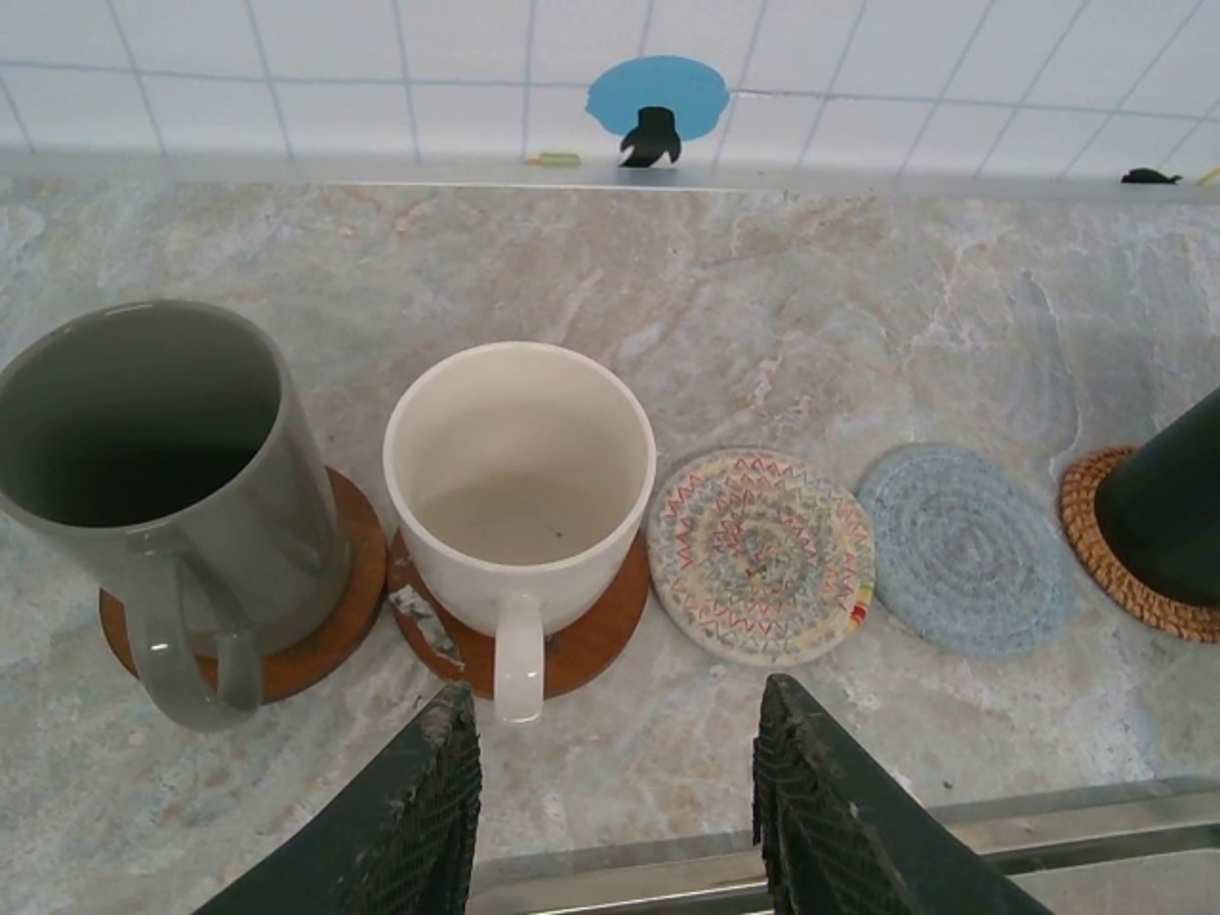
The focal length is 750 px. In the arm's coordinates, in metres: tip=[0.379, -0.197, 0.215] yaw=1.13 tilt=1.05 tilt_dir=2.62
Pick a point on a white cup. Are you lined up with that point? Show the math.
White cup: pixel (519, 456)
Where the gripper would land if it went straight down: (537, 857)
Gap right in the image ≈ -0.015 m
Gap up in the image ≈ 0.131 m
Image right, in the arm's axes = (cos(yaw), sin(yaw)) = (cos(1.13), sin(1.13)) = (0.427, 0.904)
Image up, in the arm's axes = (-sin(yaw), cos(yaw)) = (-0.904, 0.427)
Move = gap right * image right + gap up * image up = -0.015 * (0.427, 0.904) + 0.131 * (-0.904, 0.427) = (-0.125, 0.042) m
Goal = tip + move = (0.379, -0.197) + (-0.125, 0.042) = (0.254, -0.155) m
Length of the move = sqrt((-0.125)^2 + 0.042^2) = 0.132 m
Lined up (within 0.02 m)? 0.132 >= 0.02, so no
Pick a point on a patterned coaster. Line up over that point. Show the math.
Patterned coaster: pixel (759, 548)
Where the gripper would land if it went straight down: (537, 857)
Gap right in the image ≈ 0.094 m
Gap up in the image ≈ 0.125 m
Image right, in the arm's axes = (cos(yaw), sin(yaw)) = (cos(1.13), sin(1.13)) = (0.427, 0.904)
Image up, in the arm's axes = (-sin(yaw), cos(yaw)) = (-0.904, 0.427)
Move = gap right * image right + gap up * image up = 0.094 * (0.427, 0.904) + 0.125 * (-0.904, 0.427) = (-0.073, 0.138) m
Goal = tip + move = (0.379, -0.197) + (-0.073, 0.138) = (0.306, -0.059) m
Length of the move = sqrt((-0.073)^2 + 0.138^2) = 0.156 m
Lined up already (within 0.02 m)? 0.156 >= 0.02, so no
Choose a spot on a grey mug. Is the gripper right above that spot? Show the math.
Grey mug: pixel (159, 452)
Where the gripper would land if it went straight down: (537, 857)
Gap right in the image ≈ -0.144 m
Gap up in the image ≈ 0.121 m
Image right, in the arm's axes = (cos(yaw), sin(yaw)) = (cos(1.13), sin(1.13)) = (0.427, 0.904)
Image up, in the arm's axes = (-sin(yaw), cos(yaw)) = (-0.904, 0.427)
Move = gap right * image right + gap up * image up = -0.144 * (0.427, 0.904) + 0.121 * (-0.904, 0.427) = (-0.171, -0.079) m
Goal = tip + move = (0.379, -0.197) + (-0.171, -0.079) = (0.208, -0.276) m
Length of the move = sqrt((-0.171)^2 + (-0.079)^2) = 0.188 m
Lined up (within 0.02 m)? 0.188 >= 0.02, so no
